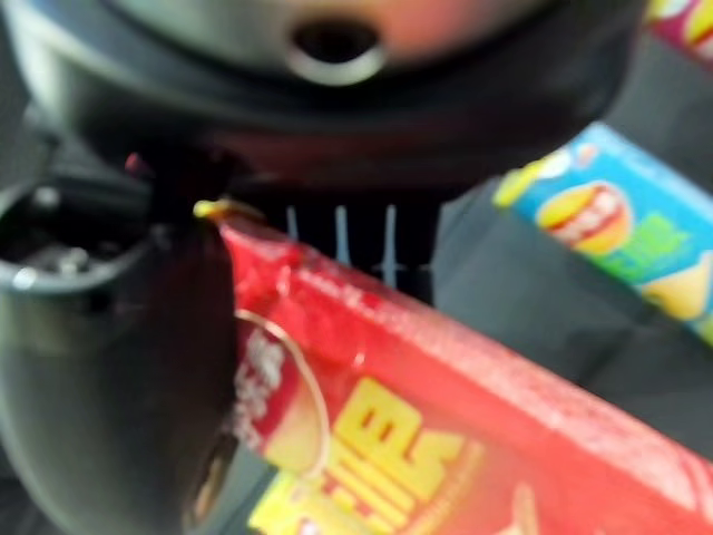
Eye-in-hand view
- How far from the camera would you say point <212, 329> is (millimeters)?
- around 72 mm
- What's the distance from my viewpoint to point <206, 208> (millimeters)?
- around 86 mm
- How much distance separates the camera from point <154, 283> (millimeters)?
- around 56 mm
- I'd like the distance from the camera to point <338, 475>. (in millimeters)
- around 85 mm
